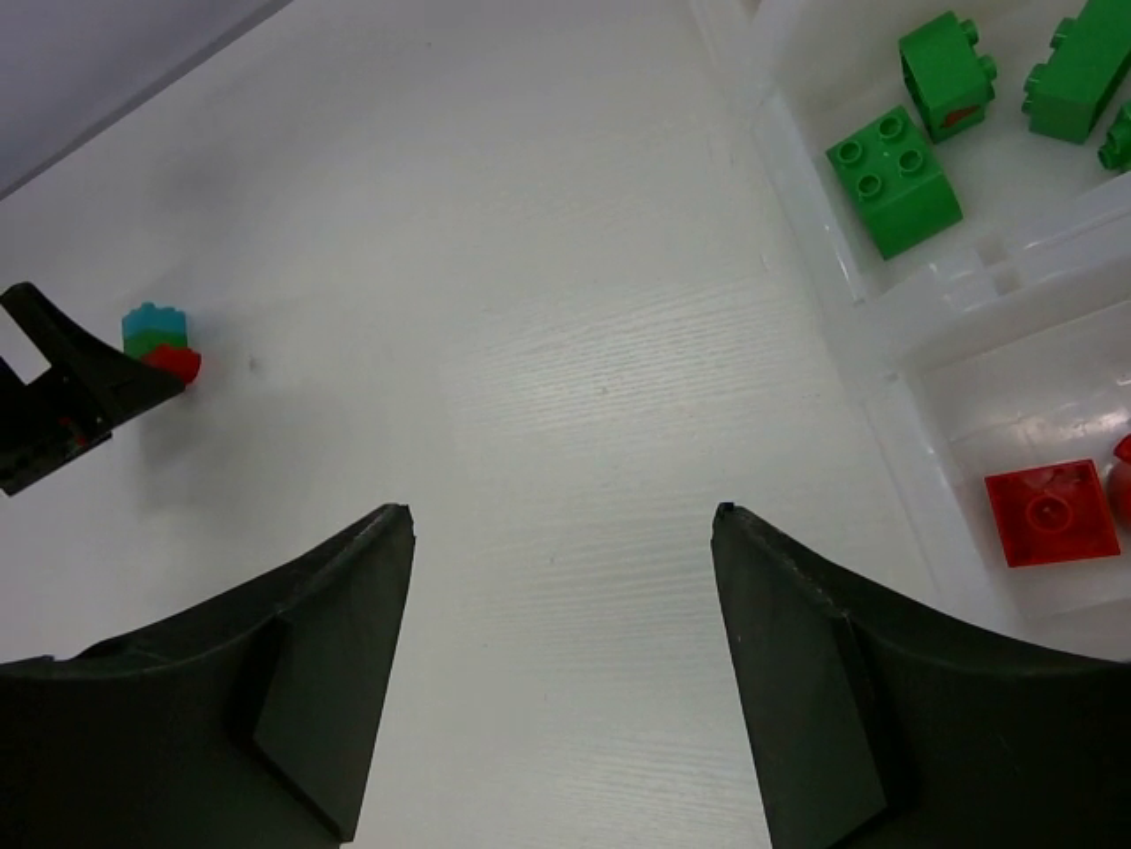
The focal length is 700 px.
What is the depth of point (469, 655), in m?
0.376
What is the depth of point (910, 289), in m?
0.215
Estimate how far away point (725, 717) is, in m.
0.304
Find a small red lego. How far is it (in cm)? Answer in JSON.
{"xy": [1050, 508], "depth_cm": 22.9}
